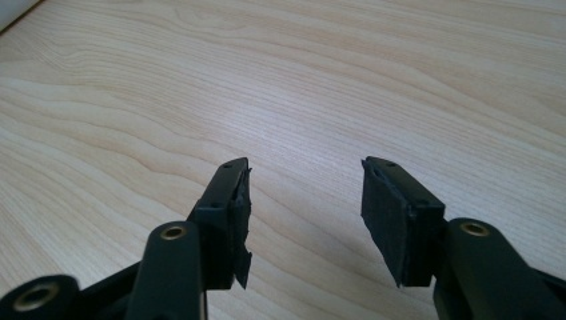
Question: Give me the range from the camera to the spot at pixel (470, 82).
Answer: about 0.164 meters

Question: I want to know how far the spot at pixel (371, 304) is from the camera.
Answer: about 0.122 meters

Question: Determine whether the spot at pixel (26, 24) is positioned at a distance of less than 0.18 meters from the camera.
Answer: no

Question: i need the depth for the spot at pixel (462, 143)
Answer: about 0.149 meters

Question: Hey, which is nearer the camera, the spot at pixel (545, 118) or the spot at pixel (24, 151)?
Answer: the spot at pixel (545, 118)

